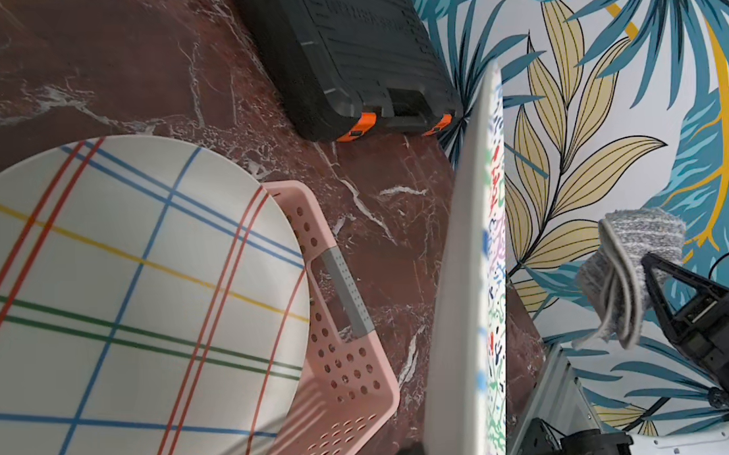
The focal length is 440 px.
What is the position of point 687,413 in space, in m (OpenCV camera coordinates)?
(0.585, 0.318, 0.727)

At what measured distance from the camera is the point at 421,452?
3.56 inches

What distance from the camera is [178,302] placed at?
0.33 meters

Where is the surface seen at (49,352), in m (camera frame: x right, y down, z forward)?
(-0.168, 0.063, 0.275)

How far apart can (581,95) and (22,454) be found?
77.7cm

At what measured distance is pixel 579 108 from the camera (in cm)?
71.5

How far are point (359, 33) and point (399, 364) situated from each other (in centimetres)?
42.3

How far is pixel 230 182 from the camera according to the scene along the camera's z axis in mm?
355

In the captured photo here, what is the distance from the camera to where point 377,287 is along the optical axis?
0.56m

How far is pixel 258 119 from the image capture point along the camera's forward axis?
536 mm

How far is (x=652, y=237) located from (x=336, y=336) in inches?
12.99

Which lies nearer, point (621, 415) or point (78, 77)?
point (78, 77)

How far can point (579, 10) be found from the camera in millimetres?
681

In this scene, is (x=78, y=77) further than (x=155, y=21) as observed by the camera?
No

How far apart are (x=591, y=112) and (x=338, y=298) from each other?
56.2cm

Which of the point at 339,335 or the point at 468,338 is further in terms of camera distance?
the point at 339,335

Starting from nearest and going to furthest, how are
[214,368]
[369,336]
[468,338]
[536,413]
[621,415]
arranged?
1. [468,338]
2. [214,368]
3. [369,336]
4. [536,413]
5. [621,415]

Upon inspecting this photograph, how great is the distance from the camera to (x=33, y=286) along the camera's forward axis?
269mm

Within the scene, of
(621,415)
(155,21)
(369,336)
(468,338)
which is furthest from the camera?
(621,415)

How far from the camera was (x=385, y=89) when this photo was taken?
1.997 feet

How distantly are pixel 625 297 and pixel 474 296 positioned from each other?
414mm

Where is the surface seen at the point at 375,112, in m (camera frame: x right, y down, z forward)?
(0.019, -0.143, 0.589)

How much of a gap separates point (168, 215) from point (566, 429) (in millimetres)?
713
